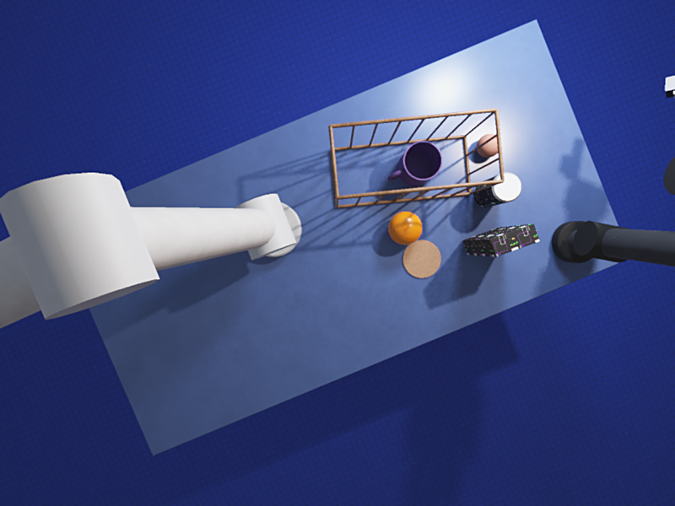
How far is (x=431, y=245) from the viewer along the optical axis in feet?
3.140

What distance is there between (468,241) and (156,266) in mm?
710

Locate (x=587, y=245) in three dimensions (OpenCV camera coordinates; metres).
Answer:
(0.544, -0.016, 0.830)

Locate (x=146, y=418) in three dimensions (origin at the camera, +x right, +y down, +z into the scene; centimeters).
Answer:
(-48.6, 42.2, 97.0)

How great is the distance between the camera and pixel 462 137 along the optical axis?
946 mm

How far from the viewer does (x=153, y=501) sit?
178.1cm

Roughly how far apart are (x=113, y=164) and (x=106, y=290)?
1.684m

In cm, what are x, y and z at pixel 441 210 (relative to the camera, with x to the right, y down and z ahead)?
(26.2, -10.7, 95.9)

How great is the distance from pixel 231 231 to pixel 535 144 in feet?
2.591

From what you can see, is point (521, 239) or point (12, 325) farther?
point (12, 325)

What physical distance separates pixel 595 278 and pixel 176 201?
180.2cm

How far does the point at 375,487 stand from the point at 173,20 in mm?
2341

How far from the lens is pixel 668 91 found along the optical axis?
26.92 inches

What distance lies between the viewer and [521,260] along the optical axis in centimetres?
96.3

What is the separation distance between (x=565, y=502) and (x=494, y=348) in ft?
2.623

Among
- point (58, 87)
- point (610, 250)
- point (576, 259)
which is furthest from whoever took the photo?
point (58, 87)

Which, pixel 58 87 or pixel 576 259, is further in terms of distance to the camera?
pixel 58 87

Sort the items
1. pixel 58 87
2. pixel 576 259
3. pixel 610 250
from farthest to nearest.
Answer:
pixel 58 87 > pixel 576 259 > pixel 610 250

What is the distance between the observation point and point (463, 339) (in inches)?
69.55

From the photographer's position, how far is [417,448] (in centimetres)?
177.8

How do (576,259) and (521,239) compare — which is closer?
(521,239)

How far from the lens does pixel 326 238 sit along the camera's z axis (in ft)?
3.150

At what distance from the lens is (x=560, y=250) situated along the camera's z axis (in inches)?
36.60
